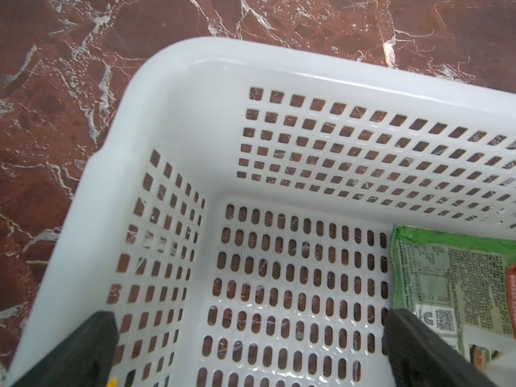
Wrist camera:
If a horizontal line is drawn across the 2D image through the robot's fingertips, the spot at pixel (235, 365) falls below it.
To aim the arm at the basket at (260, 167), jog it 7 millimeters right and 3 millimeters up.
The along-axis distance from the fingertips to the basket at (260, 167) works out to 97 millimeters.
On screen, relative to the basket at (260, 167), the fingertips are lower.
